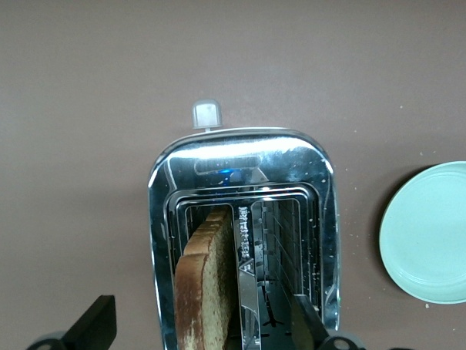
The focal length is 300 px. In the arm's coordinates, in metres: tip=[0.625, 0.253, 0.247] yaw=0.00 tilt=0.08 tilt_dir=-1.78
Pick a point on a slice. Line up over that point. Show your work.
Slice: pixel (206, 291)
Going straight down, the gripper lands at: (210, 262)
Error right in the image ≈ -0.003 m
Error up in the image ≈ -0.018 m
Image right, in the arm's axes = (cos(yaw), sin(yaw)) = (cos(0.00), sin(0.00)) = (1.000, 0.000)
Image up, in the arm's axes = (-sin(yaw), cos(yaw)) = (0.000, 1.000)
Move = error right · image right + error up · image up = -0.003 · (1.000, 0.000) + (-0.018) · (0.000, 1.000) = (-0.003, -0.018) m
New position = tip + move = (0.625, 0.253) + (-0.003, -0.018) = (0.622, 0.235) m
Distance to move = √((-0.003)² + (-0.018)²) = 0.018 m
Already lined up (within 0.02 m)? 0.018 < 0.02, so yes
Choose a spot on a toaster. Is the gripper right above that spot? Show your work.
Toaster: pixel (271, 173)
Going straight down, the gripper lands at: (210, 262)
Error right in the image ≈ 0.047 m
Error up in the image ≈ 0.061 m
Image right, in the arm's axes = (cos(yaw), sin(yaw)) = (cos(0.00), sin(0.00)) = (1.000, 0.000)
Image up, in the arm's axes = (-sin(yaw), cos(yaw)) = (0.000, 1.000)
Move = error right · image right + error up · image up = 0.047 · (1.000, 0.000) + 0.061 · (0.000, 1.000) = (0.047, 0.061) m
New position = tip + move = (0.625, 0.253) + (0.047, 0.061) = (0.672, 0.314) m
Distance to move = √(0.047² + 0.061²) = 0.077 m
Lined up (within 0.02 m)? 0.077 ≥ 0.02, so no
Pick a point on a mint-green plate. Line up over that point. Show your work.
Mint-green plate: pixel (424, 229)
Going straight down, the gripper lands at: (210, 262)
Error right in the image ≈ 0.288 m
Error up in the image ≈ -0.042 m, after correcting for the viewing angle (in raw pixels, the point is above the landing spot)
Image right, in the arm's axes = (cos(yaw), sin(yaw)) = (cos(0.00), sin(0.00)) = (1.000, 0.000)
Image up, in the arm's axes = (-sin(yaw), cos(yaw)) = (0.000, 1.000)
Move = error right · image right + error up · image up = 0.288 · (1.000, 0.000) + (-0.042) · (0.000, 1.000) = (0.288, -0.042) m
New position = tip + move = (0.625, 0.253) + (0.288, -0.042) = (0.913, 0.211) m
Distance to move = √(0.288² + (-0.042)²) = 0.291 m
Already lined up (within 0.02 m)? 0.291 ≥ 0.02, so no
